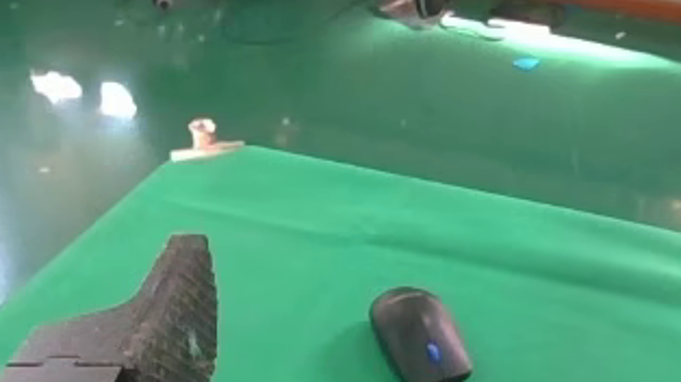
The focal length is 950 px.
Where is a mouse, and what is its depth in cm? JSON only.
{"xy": [410, 320], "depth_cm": 72.3}
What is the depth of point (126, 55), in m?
2.481
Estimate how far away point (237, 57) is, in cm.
249.7
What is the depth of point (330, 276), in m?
0.802
